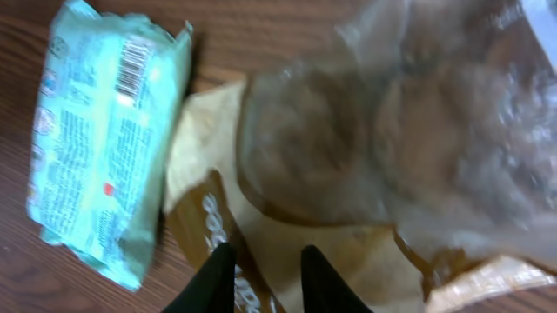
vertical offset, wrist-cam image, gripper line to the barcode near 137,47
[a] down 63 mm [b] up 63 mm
[b] up 63 mm
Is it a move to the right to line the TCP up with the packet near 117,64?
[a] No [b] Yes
[a] No
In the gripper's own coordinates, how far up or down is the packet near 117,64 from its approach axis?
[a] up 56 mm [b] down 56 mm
[a] up 56 mm
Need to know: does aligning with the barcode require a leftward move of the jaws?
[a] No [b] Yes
[b] Yes
